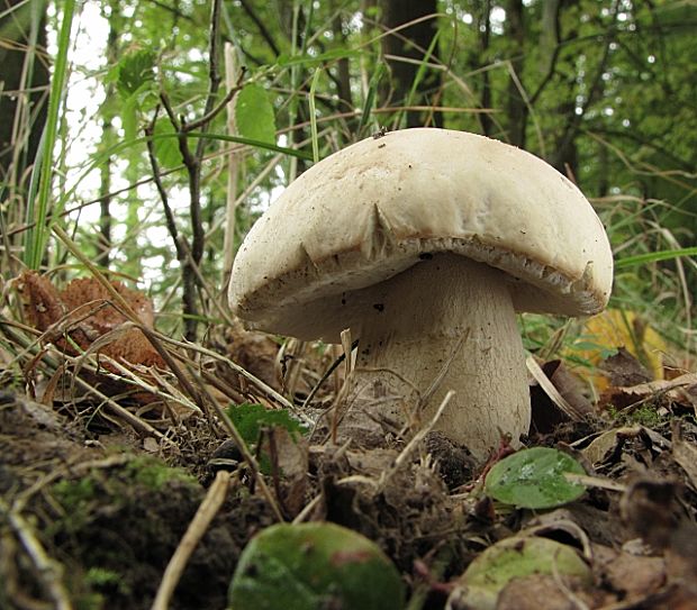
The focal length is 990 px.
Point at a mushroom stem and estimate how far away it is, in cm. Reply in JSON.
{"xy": [428, 344], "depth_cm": 31.9}
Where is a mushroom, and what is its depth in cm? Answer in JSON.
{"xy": [425, 273], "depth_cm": 32.0}
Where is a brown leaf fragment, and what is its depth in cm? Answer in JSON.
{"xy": [89, 318], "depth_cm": 35.6}
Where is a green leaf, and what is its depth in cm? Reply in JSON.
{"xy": [534, 479], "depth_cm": 24.7}
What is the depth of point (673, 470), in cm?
26.4
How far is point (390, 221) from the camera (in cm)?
27.5
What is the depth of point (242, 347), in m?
0.442
